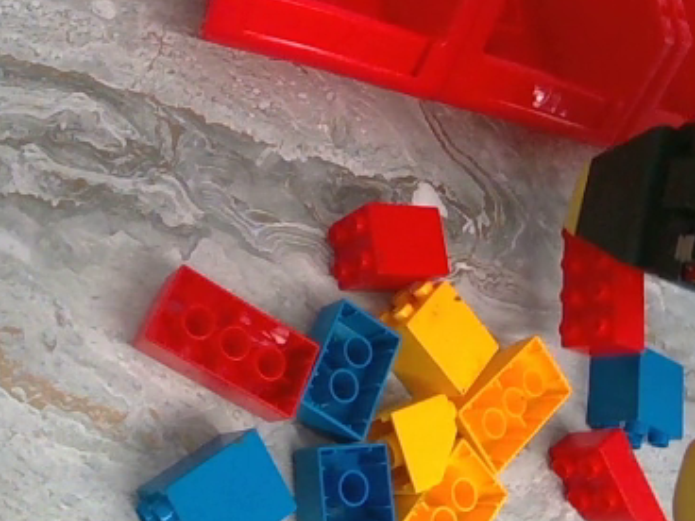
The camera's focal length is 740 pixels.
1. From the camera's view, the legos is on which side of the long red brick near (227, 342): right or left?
right
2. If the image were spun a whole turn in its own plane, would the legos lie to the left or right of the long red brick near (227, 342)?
right
